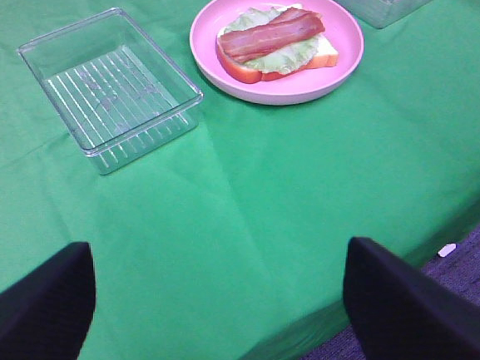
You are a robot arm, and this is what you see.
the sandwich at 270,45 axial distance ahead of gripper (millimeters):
406
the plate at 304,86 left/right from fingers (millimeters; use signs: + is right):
108
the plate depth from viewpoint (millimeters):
488
